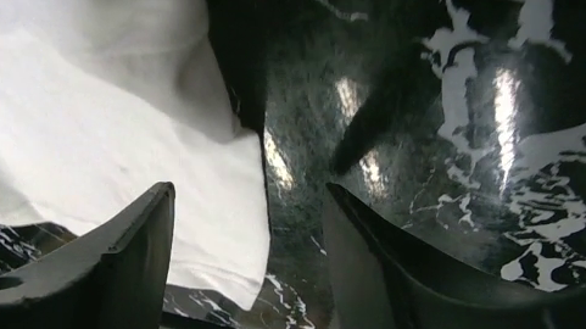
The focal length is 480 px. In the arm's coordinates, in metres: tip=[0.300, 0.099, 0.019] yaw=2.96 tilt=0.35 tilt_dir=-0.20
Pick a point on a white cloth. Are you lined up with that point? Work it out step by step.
White cloth: at (34, 54)
Going straight down, the gripper lands at: (260, 162)
Error right in the image ≈ -0.075 m
Error up in the image ≈ 0.028 m
Image right, in the arm's axes = (cos(yaw), sin(yaw)) = (cos(2.96), sin(2.96)) = (-0.984, 0.181)
Image up, in the arm's axes = (-sin(yaw), cos(yaw)) = (-0.181, -0.984)
Move = error right × image right + error up × image up = -0.075 × (-0.984, 0.181) + 0.028 × (-0.181, -0.984) = (0.069, -0.041) m
Target = tip + move = (0.300, 0.099) + (0.069, -0.041) = (0.369, 0.058) m
Distance to move = √(0.069² + (-0.041)²) = 0.080 m
Lined up (within 0.02 m)? 0.080 ≥ 0.02, so no
